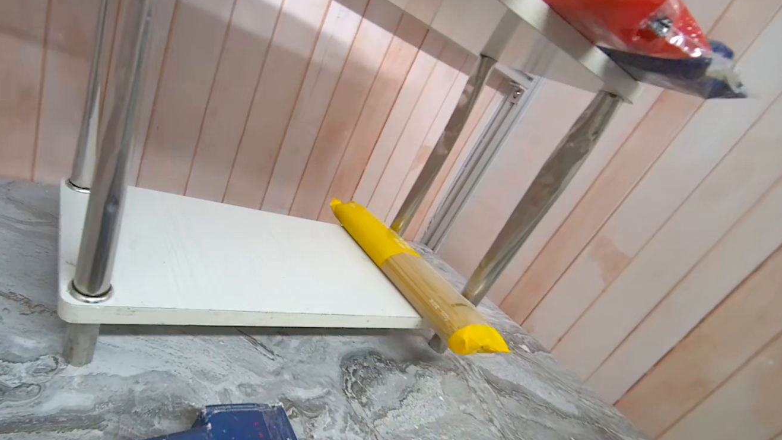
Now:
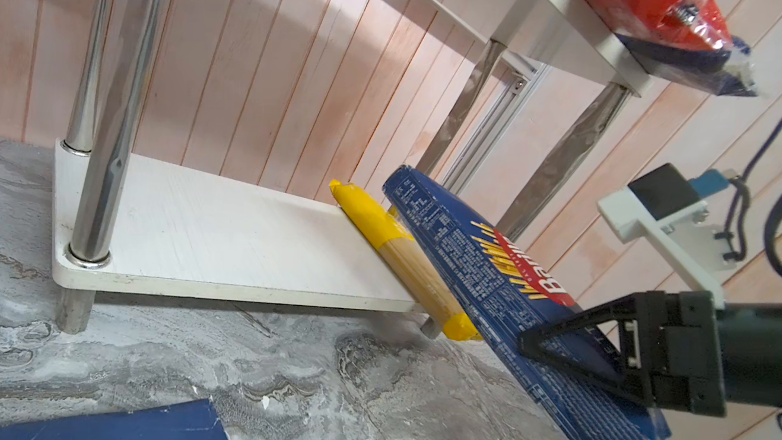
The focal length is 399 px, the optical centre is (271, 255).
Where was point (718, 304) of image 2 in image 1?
moved
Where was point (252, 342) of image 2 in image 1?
[256, 366]
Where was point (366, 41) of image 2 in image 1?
[360, 63]
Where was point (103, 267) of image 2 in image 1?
[105, 301]
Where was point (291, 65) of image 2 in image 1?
[287, 90]
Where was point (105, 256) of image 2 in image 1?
[107, 290]
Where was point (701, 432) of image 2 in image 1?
[730, 438]
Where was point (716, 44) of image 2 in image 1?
[694, 52]
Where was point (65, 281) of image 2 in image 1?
[69, 316]
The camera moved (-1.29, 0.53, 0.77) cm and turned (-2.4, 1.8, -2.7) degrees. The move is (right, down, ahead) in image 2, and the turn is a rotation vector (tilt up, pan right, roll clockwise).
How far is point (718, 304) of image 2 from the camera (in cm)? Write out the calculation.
In image 1: it moved, so can't triangulate
Estimated depth ≈ 23.3 cm
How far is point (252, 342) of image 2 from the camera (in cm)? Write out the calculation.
In image 1: (256, 366)
Lens distortion: small
Corrected for the turn = (256, 366) rotated by (2.4, -1.8, 2.7) degrees = (239, 347)
Disparity in x = 239 − 252 = -13 px
Pixels from centre = 239 − 271 = -32 px
Depth = (focal length × move right − pixels from centre × move ahead) / disparity = (399 × (-1.29) − (-32) × 0.77) / (-13) = (-514.71 − (-24.64)) / (-13) = -490.07 / (-13) = 37.7 cm
